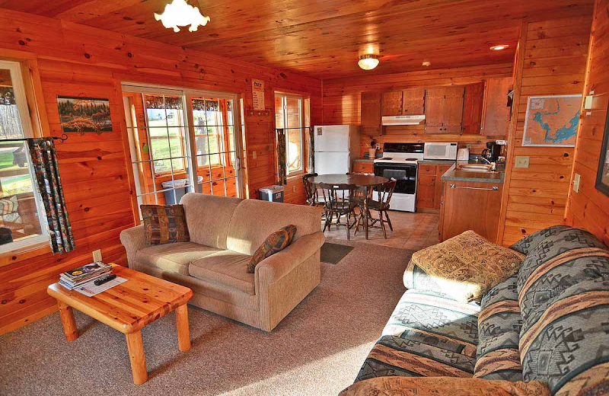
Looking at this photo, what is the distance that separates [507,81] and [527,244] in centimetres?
309

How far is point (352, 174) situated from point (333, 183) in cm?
91

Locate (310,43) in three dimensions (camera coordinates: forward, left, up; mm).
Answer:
(3756, -66, 1782)

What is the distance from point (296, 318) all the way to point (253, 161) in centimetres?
300

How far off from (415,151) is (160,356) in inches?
212

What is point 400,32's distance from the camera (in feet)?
11.0

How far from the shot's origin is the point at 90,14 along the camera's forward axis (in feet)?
8.67

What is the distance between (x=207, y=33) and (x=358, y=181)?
2.58 m

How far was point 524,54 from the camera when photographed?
291 cm

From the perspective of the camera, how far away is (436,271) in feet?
6.68

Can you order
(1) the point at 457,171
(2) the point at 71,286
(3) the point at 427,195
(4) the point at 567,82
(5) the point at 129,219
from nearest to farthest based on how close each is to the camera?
(2) the point at 71,286 → (4) the point at 567,82 → (5) the point at 129,219 → (1) the point at 457,171 → (3) the point at 427,195

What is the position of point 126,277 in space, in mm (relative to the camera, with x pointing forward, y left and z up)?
(2545, 1386, -620)

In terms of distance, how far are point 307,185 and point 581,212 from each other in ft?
10.3

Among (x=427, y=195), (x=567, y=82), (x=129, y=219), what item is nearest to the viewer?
(x=567, y=82)

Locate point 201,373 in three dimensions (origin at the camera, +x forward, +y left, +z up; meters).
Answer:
(2.11, 0.67, -1.13)

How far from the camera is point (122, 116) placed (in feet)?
10.7

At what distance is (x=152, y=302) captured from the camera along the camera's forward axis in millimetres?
2148

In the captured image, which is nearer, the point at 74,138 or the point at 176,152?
the point at 74,138

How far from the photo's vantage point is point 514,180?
10.3 ft

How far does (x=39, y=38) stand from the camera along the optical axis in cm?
263

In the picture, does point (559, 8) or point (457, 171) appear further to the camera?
point (457, 171)

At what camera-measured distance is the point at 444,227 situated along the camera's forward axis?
3.94 metres

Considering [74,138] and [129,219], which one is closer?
[74,138]
